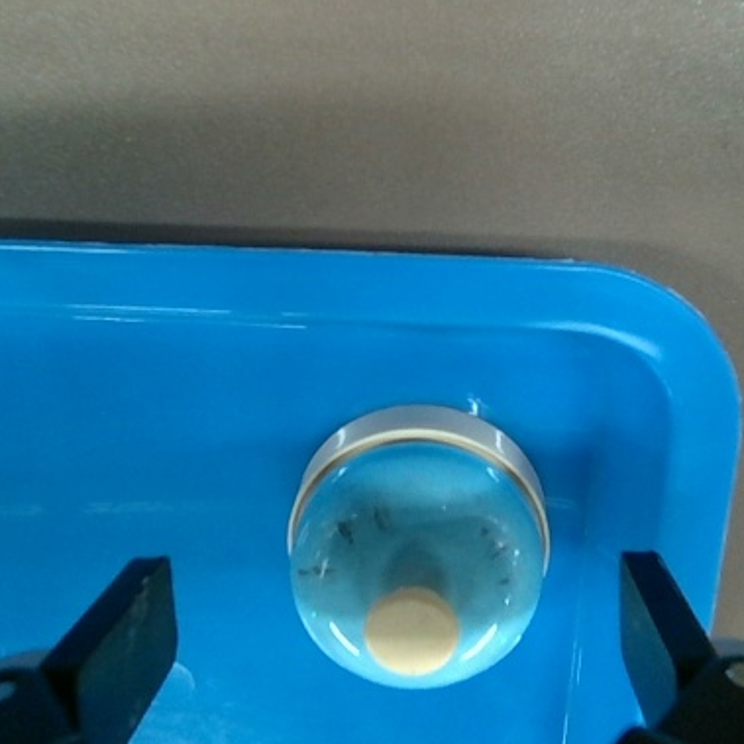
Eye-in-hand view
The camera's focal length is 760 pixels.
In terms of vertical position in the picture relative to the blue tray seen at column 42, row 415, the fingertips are further down.
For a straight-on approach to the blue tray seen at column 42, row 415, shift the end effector 92 mm left and 25 mm up.
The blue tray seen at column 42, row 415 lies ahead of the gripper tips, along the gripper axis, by 32 mm.
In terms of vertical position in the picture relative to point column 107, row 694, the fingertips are further up.
